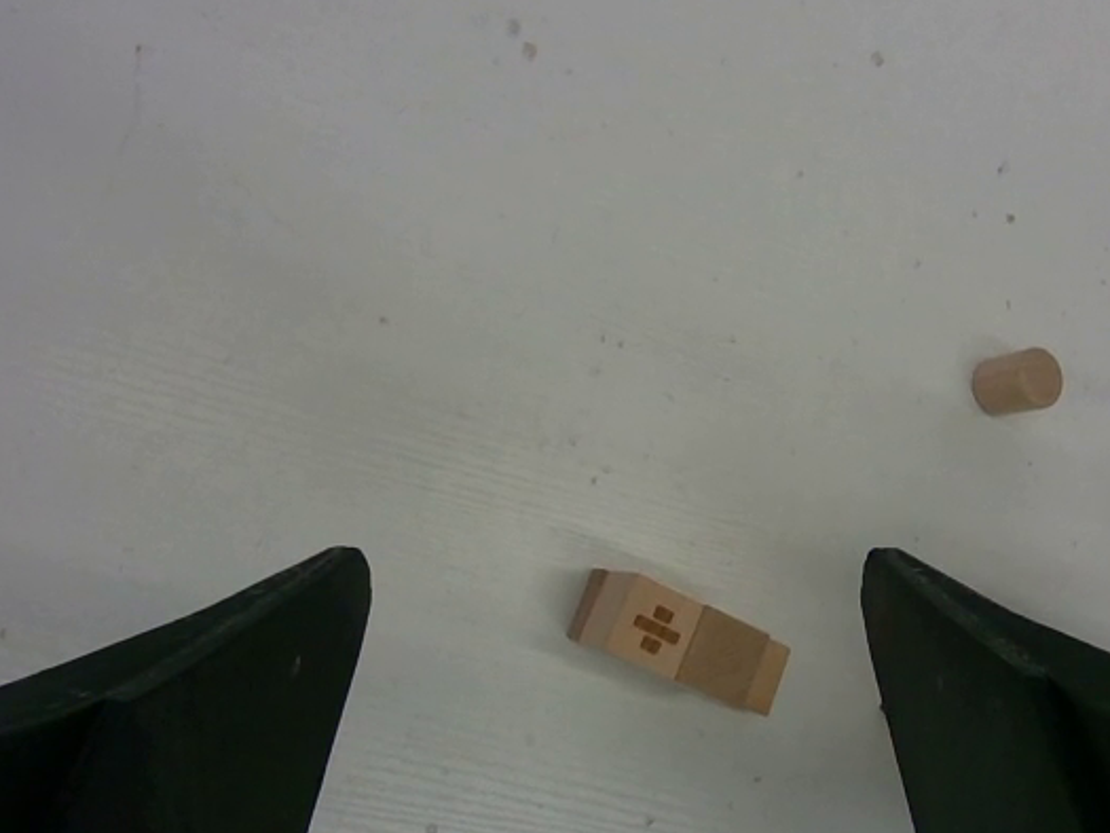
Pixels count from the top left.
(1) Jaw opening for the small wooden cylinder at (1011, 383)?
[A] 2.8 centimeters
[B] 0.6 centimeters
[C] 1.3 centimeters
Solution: A
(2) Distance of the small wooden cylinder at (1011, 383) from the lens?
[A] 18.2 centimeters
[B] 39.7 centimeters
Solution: B
